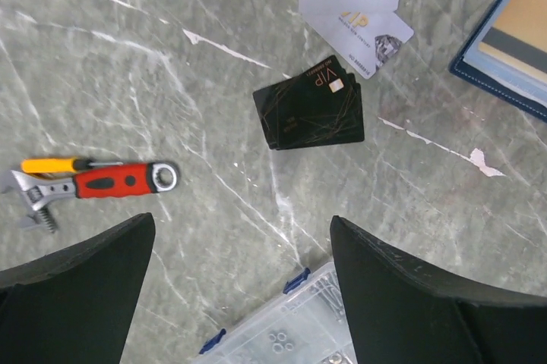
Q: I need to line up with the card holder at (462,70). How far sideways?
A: 7.0 in right
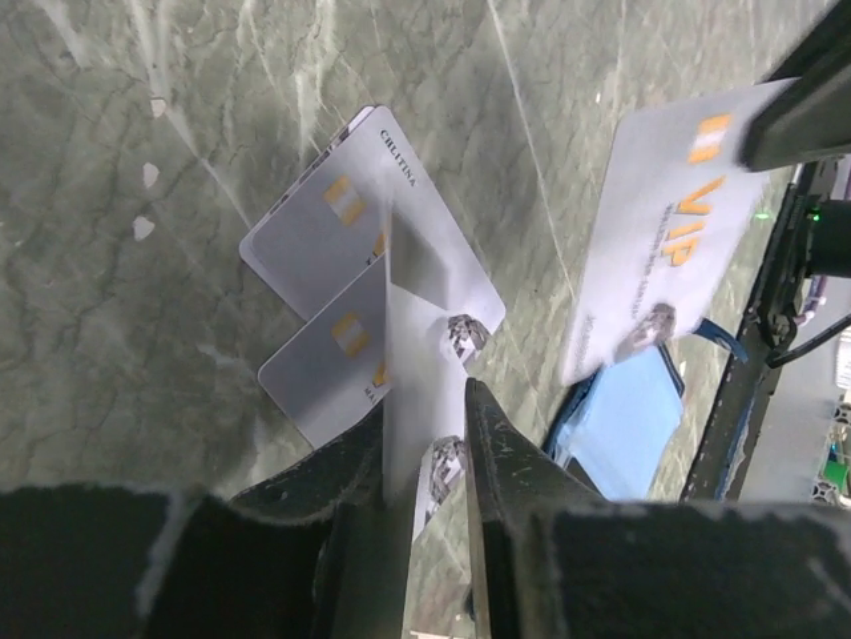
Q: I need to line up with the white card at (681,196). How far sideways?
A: 2.2 in right
